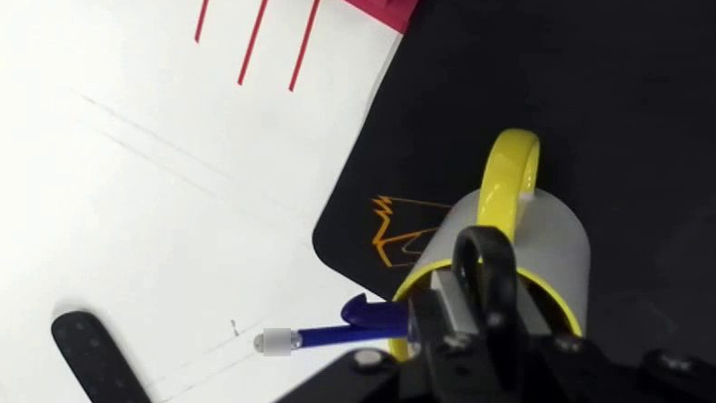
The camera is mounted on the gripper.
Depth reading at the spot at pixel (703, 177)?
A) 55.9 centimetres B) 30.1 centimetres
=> B)
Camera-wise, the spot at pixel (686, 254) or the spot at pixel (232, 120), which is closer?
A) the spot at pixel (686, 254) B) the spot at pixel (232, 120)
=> A)
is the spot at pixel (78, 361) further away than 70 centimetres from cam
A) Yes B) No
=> B)
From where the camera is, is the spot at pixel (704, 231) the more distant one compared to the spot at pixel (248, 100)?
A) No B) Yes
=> A)
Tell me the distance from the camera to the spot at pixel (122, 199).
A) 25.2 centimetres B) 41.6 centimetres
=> B)
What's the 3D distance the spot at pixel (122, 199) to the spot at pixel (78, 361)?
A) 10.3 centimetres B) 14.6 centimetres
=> B)
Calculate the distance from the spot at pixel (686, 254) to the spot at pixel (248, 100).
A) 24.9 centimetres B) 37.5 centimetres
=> A)
